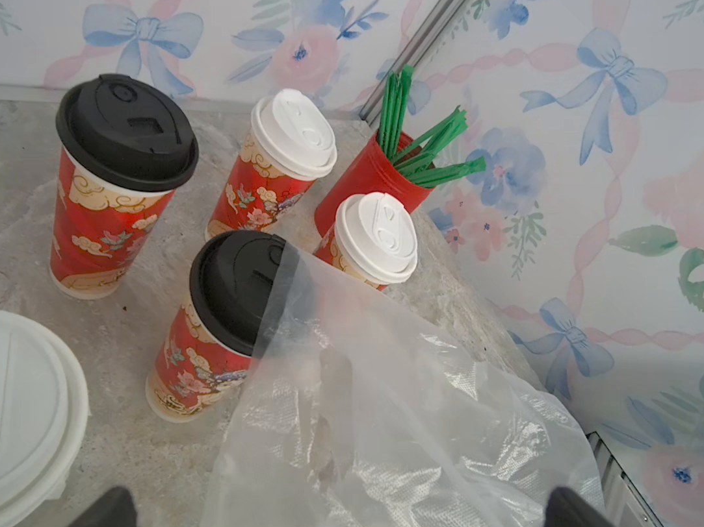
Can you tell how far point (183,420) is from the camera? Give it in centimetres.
Maybe 37.6 centimetres.
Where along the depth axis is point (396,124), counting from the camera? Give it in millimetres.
Approximately 553 millimetres.
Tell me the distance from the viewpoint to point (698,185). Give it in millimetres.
Somewhere near 629 millimetres.
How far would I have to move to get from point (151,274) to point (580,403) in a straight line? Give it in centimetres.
About 73.8 centimetres, straight-line.
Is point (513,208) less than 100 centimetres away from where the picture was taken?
Yes
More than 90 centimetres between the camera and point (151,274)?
No
